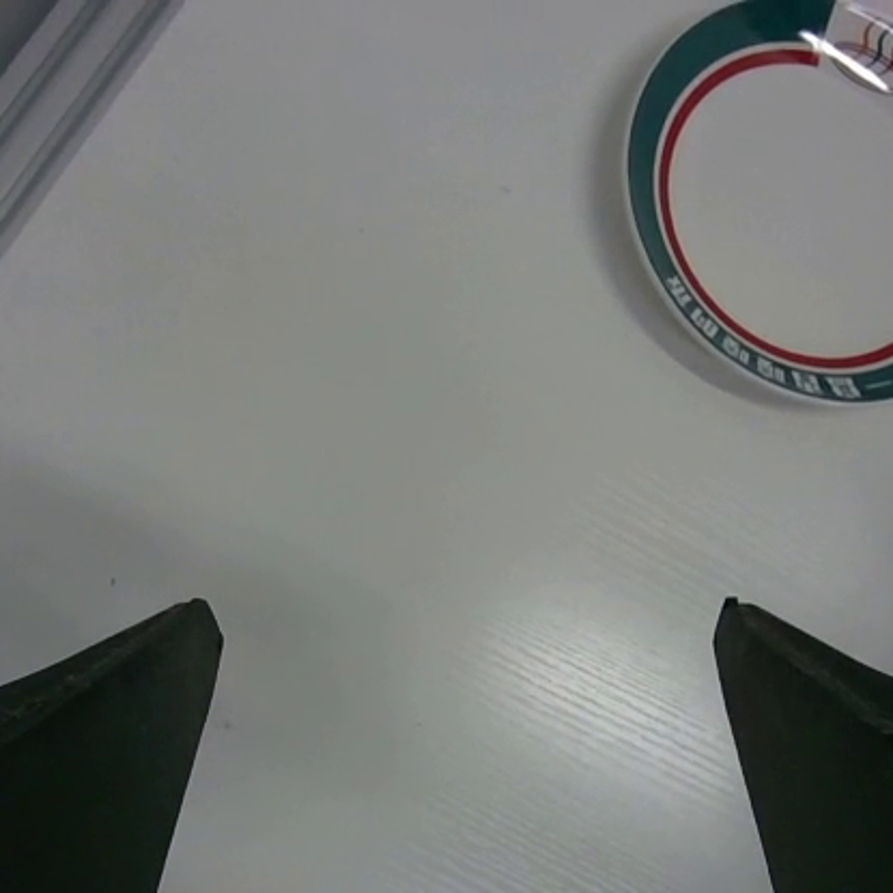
**Say whether the arm needs to shift left or right to align with the plate at (825, 194).**
right

**Guess how far the plate at (825, 194) is from the lens. No need to be exact. Say it as you would aloud.**
forty centimetres

